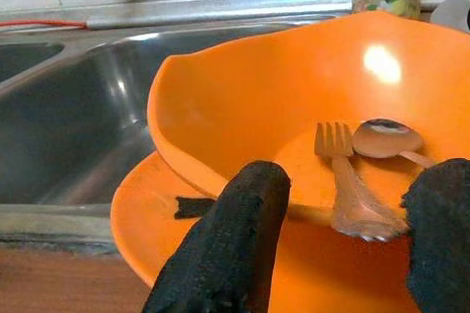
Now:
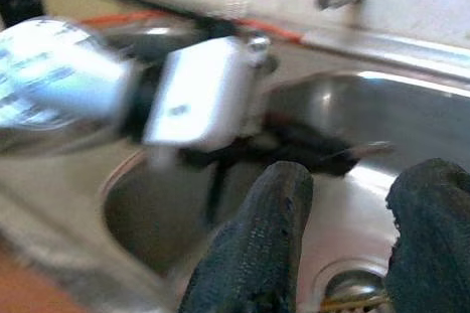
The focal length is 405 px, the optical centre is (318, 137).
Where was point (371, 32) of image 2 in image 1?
[148, 1]
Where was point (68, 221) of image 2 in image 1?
out of view
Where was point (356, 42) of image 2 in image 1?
[137, 13]
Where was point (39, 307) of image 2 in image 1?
out of view
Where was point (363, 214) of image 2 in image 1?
hidden
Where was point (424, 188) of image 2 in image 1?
on the gripper
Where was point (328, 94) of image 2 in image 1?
[117, 61]
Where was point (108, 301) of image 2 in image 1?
out of view
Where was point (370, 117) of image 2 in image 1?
hidden
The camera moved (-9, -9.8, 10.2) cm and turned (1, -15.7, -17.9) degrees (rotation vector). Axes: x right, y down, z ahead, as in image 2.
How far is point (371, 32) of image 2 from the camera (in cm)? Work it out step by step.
Match in image 1: (148, 1)
Lens distortion: small
Corrected for the turn = (148, 1) rotated by (-1, 15.7, 17.9) degrees = (311, -10)
Disparity in x = 311 − 371 = -60 px
Pixels from centre = 311 − 318 = -7 px
Depth = (focal length × move right − pixels from centre × move ahead) ÷ disparity = (405 × (-9) − (-7) × 10.2) ÷ (-60) = (-3645 − (-71.4)) ÷ (-60) = -3573.6 ÷ (-60) = 59.6 cm
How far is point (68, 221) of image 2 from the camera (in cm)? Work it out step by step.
Match in image 1: out of view, so can't triangulate
Depth ≈ 25.9 cm
